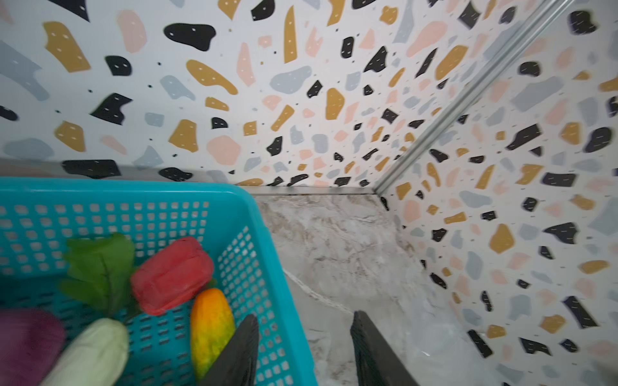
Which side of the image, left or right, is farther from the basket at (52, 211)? right
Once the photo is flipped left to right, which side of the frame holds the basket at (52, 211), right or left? right
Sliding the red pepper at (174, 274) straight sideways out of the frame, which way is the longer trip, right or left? right
